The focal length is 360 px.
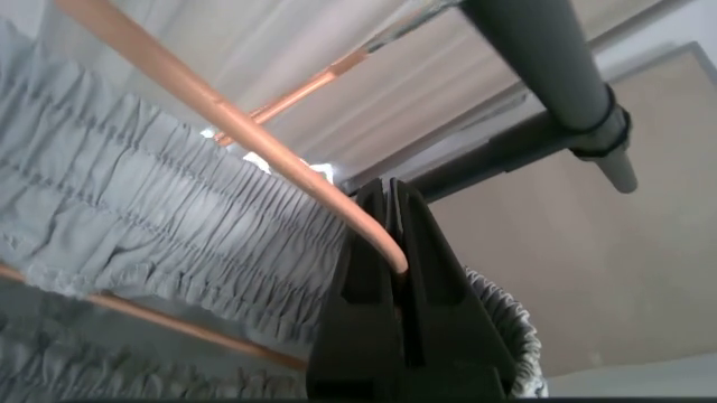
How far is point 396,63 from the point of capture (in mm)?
995

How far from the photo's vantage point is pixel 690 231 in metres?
0.93

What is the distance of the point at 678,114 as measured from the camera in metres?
0.98

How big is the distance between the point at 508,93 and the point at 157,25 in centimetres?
110.5

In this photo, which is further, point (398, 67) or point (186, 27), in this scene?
point (398, 67)

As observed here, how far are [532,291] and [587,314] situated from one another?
150mm

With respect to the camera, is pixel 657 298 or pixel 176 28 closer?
pixel 176 28

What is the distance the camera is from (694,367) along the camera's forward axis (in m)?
0.90

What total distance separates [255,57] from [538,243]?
38.13 inches

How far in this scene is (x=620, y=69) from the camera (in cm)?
106.4

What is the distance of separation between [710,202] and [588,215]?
10.64 inches

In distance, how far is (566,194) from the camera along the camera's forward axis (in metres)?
1.08

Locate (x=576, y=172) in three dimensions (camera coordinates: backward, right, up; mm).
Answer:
(-1077, 660, 90)

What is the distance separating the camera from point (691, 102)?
38.06 inches

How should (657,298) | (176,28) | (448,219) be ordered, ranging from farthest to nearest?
(448,219)
(657,298)
(176,28)

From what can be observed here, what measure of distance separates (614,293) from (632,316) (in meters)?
0.07

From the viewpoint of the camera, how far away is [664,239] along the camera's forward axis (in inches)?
37.71

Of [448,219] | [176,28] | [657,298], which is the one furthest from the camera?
[448,219]

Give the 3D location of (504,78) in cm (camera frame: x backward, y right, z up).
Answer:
(-119.7, 49.4, 41.1)

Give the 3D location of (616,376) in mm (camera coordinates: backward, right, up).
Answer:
(-978, 712, -474)

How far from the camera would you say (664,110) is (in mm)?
993

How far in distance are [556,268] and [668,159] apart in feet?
1.36

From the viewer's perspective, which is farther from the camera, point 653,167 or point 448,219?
point 448,219
